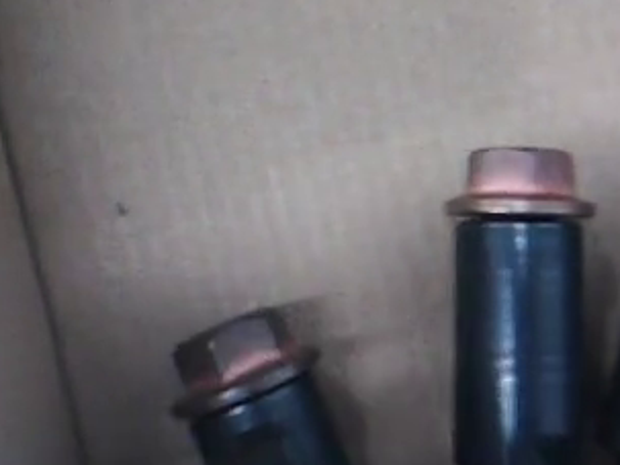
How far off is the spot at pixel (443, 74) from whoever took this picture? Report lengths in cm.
About 15.5 cm.
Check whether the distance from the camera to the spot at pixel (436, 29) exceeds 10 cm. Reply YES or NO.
YES.
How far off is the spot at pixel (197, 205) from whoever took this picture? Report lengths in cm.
About 14.8 cm.
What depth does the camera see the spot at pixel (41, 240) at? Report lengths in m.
About 0.146 m.
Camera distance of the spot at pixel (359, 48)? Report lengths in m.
About 0.155 m.
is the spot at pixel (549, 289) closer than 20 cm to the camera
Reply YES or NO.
YES.
